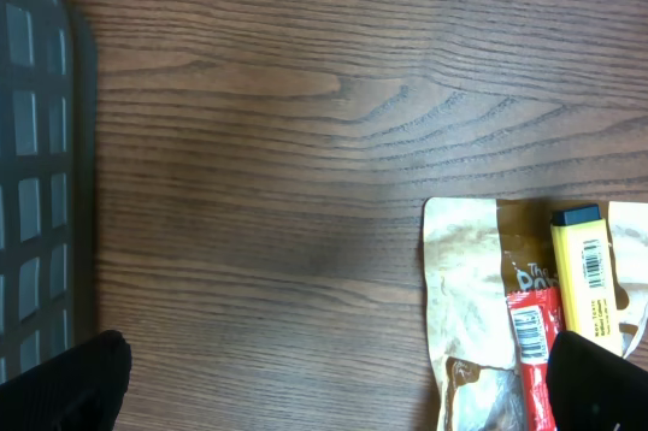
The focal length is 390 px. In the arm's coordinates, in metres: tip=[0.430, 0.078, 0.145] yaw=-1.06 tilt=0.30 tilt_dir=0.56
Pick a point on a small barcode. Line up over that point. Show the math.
Small barcode: pixel (591, 246)
Where the gripper would land: (333, 230)
Error right in the picture: about 0.135 m
Error up in the picture: about 0.002 m
Picture right, in the arm's axes = (cos(yaw), sin(yaw)) = (cos(-1.06), sin(-1.06)) = (0.489, -0.872)
Picture up, in the arm's axes = (-sin(yaw), cos(yaw)) = (0.872, 0.489)
Move = error right * picture right + error up * picture up = 0.135 * (0.489, -0.872) + 0.002 * (0.872, 0.489) = (0.068, -0.117) m
Target = tip + move = (0.430, 0.078) + (0.068, -0.117) = (0.498, -0.039) m
Length of the move = sqrt(0.068^2 + (-0.117)^2) = 0.135 m
Lined up before moving (within 0.02 m)? 0.135 >= 0.02, so no
